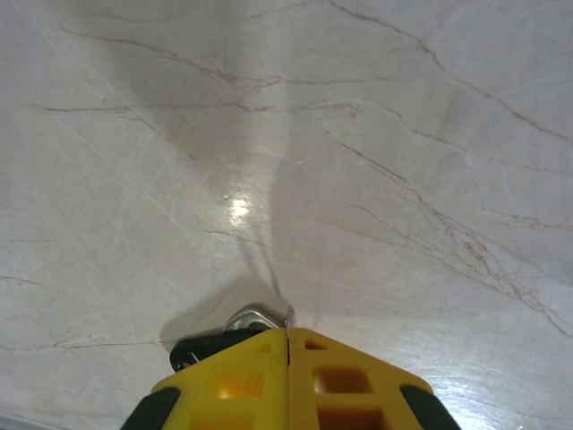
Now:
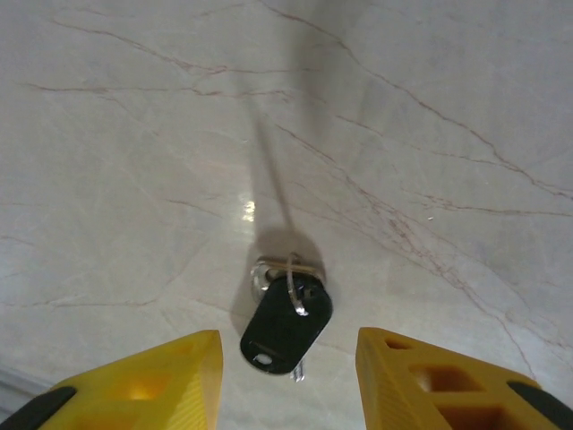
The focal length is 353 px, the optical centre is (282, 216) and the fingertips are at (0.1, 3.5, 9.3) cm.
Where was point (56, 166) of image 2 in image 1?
[67, 197]
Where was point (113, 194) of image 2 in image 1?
[136, 226]
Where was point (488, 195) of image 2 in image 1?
out of view
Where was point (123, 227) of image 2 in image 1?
[148, 262]
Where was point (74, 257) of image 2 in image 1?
[89, 295]
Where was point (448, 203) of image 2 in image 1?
[536, 222]
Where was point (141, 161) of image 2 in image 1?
[171, 188]
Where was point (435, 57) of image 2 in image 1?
[538, 60]
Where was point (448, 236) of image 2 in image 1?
[531, 257]
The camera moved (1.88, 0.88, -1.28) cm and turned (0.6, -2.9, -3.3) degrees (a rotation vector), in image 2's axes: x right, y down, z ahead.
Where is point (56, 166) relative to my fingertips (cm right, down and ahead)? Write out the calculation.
Match in image 1: (67, 197)
Lens distortion: small
Without the rotation = (67, 197) rotated by (-0.6, 2.9, 3.3) degrees = (92, 190)
Parallax in x = 92 - 56 = 36 px
Pixels from centre = 92 - 282 = -190 px
Depth = (focal length * move right - pixels from centre * move ahead) / parallax = (353 * 1.88 - (-190) * (-1.28)) / 36 = (663.64 - 243.2) / 36 = 420.44 / 36 = 11.7 cm
Right of the camera = (x - centre x) * depth / focal length = (56 - 282) * 11.7 / 353 = -7.5 cm
Down from the camera = (y - centre y) * depth / focal length = (166 - 216) * 11.7 / 353 = -1.7 cm
Offset = (right, down, depth) - fingertips = (-7.5, -1.7, 11.7) - (0.1, 3.5, 9.3) = (-7.6, -5.2, 2.4) cm
If I closed now, would that point be between the fingertips? no
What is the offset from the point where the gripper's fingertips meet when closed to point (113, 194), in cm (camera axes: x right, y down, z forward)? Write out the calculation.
Match in image 1: (136, 226)
Lens distortion: small
Without the rotation = (136, 226) rotated by (-0.6, 2.9, 3.3) degrees = (156, 222)
Parallax in x = 156 - 113 = 43 px
Pixels from centre = 156 - 282 = -126 px
Depth = (focal length * move right - pixels from centre * move ahead) / parallax = (353 * 1.88 - (-126) * (-1.28)) / 43 = (663.64 - 161.28) / 43 = 502.36 / 43 = 11.7 cm
Right of the camera = (x - centre x) * depth / focal length = (113 - 282) * 11.7 / 353 = -5.6 cm
Down from the camera = (y - centre y) * depth / focal length = (194 - 216) * 11.7 / 353 = -0.7 cm
Offset = (right, down, depth) - fingertips = (-5.6, -0.7, 11.7) - (0.1, 3.5, 9.3) = (-5.7, -4.2, 2.4) cm
If I closed now, would that point be between the fingertips? no
